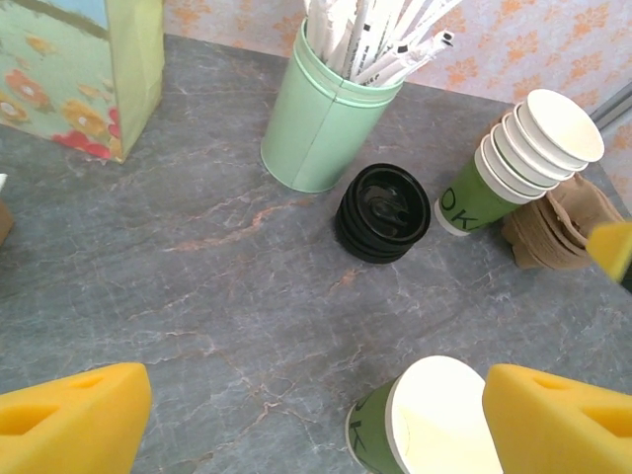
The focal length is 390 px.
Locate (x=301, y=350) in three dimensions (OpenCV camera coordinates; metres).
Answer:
(-0.009, 0.104, 0.359)

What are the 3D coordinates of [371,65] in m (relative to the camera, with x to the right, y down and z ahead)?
(0.047, -0.135, 0.303)

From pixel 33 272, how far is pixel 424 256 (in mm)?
391

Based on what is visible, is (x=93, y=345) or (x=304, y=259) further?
(x=304, y=259)

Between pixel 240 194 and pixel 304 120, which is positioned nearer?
pixel 304 120

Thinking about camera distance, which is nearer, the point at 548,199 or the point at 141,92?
the point at 141,92

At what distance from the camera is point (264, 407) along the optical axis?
0.325 meters

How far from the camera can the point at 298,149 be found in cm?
39.6

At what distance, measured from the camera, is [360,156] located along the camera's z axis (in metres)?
0.509

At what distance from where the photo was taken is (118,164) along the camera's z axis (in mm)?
388

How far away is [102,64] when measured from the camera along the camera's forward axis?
0.964 feet

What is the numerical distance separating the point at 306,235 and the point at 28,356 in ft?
0.863

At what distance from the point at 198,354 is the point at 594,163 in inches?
29.85

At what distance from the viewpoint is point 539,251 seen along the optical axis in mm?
453

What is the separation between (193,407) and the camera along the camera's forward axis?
308 millimetres

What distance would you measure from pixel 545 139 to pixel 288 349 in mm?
304

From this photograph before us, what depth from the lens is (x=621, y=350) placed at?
49.5 centimetres

